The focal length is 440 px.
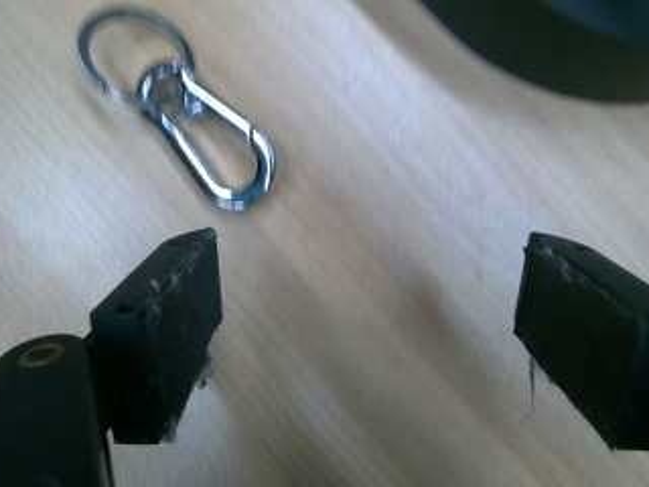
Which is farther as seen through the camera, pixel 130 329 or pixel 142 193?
pixel 142 193

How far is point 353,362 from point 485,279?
4.6 centimetres

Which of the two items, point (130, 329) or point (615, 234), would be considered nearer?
point (130, 329)

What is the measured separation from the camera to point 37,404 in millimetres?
56

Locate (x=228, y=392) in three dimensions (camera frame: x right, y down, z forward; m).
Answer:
(-0.027, 0.041, 0.123)

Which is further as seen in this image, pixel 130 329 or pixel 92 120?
pixel 92 120

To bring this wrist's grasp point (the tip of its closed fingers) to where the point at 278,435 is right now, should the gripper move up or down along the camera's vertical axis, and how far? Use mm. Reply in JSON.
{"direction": "down", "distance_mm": 46}

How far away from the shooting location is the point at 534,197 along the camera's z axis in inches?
5.20

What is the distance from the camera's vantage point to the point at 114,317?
0.213ft

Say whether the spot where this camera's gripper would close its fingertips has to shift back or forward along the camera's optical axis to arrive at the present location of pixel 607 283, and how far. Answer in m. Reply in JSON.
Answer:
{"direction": "back", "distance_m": 0.040}

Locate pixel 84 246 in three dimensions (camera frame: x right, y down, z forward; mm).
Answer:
(-68, 1, 126)

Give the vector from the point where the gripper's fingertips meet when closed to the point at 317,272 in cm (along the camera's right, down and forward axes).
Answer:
(-1.3, 0.2, 1.5)

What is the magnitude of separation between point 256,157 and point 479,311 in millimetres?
79

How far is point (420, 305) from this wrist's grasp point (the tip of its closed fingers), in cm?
2.5

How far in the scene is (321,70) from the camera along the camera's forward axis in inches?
5.30

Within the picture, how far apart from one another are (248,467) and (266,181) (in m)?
0.079

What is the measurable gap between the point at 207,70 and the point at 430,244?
0.279 feet

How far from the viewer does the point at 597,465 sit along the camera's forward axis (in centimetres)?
12.4

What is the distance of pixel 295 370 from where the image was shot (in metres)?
0.124

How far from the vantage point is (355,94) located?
134mm

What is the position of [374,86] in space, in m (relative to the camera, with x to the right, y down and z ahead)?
(0.015, -0.048, 0.134)

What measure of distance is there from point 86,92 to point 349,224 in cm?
8.8

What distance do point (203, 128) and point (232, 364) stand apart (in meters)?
0.069

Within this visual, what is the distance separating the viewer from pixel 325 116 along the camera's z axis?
0.133 m

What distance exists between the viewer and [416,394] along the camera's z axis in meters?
0.124
